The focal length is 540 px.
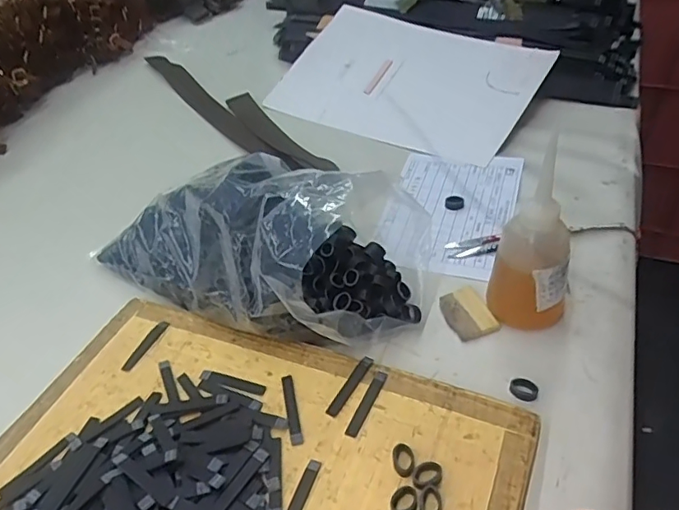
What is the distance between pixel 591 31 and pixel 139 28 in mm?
830

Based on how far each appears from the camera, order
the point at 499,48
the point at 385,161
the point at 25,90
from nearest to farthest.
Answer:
the point at 385,161
the point at 499,48
the point at 25,90

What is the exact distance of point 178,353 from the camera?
0.480m

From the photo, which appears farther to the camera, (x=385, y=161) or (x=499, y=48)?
(x=499, y=48)

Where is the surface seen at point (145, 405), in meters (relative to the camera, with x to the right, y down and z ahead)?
(-0.158, 0.122, 0.438)

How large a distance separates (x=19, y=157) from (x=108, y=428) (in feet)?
1.789

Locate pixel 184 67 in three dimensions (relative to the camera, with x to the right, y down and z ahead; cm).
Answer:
(-27.9, -33.8, 97.1)

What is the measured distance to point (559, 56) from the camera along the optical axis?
0.779 meters

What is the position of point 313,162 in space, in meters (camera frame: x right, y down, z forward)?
(-0.033, -0.118, 0.687)

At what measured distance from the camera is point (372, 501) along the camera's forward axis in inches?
14.50

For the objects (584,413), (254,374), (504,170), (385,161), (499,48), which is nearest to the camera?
(584,413)

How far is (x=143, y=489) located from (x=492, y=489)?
0.779 ft

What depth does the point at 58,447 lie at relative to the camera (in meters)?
0.418

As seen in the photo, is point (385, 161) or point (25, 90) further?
point (25, 90)

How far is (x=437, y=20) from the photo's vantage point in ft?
2.844

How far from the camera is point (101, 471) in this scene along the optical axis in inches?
15.18

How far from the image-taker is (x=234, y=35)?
1113 mm

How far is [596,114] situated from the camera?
2.464ft

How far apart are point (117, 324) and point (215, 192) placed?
0.180 metres

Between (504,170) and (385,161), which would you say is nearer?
(504,170)

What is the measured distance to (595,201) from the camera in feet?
1.975

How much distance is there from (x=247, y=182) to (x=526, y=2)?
2.196 ft

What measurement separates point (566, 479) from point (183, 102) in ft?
2.463
